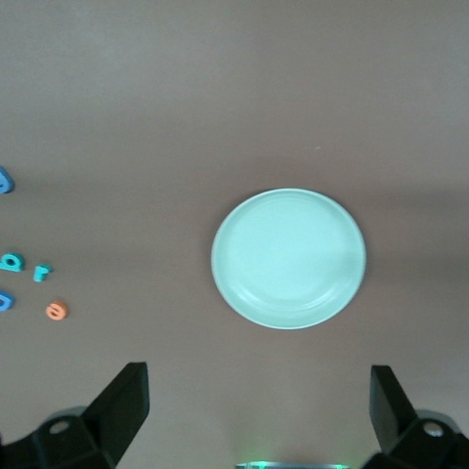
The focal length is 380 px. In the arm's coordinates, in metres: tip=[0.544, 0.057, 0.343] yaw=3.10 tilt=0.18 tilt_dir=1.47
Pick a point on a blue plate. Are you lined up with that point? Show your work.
Blue plate: pixel (288, 251)
Where the gripper would land: (279, 204)
Offset right in the image ~ 0.012 m
Offset up in the image ~ -0.066 m
Image right, in the arm's axes = (cos(yaw), sin(yaw)) = (cos(3.10), sin(3.10)) = (-0.999, 0.042)
Image up, in the arm's axes = (-sin(yaw), cos(yaw)) = (-0.042, -0.999)
Move = offset right * image right + offset up * image up = 0.012 * (-0.999, 0.042) + (-0.066) * (-0.042, -0.999) = (-0.009, 0.066) m
Target = tip + move = (0.544, 0.057) + (-0.009, 0.066) = (0.535, 0.123) m
Distance to move = sqrt((-0.009)**2 + 0.066**2) = 0.067 m
Lined up (within 0.02 m)? 0.067 >= 0.02, so no
